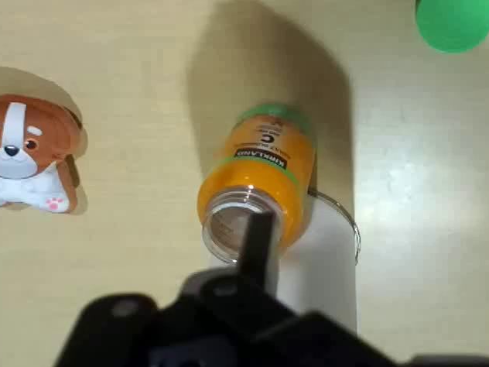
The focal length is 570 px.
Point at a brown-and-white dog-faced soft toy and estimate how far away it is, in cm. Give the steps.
Location: (23, 129)
Endpoints: (18, 202), (25, 97)
Size in the image = √((25 − 18)² + (202 − 97)²) = 105 px
Real size ≈ 11.2 cm
Depth = focal length × real size / size in the image = 570 × 11.2 / 105 = 60.8 cm
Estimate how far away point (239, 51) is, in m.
0.562
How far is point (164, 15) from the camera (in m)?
0.550
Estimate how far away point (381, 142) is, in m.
0.598
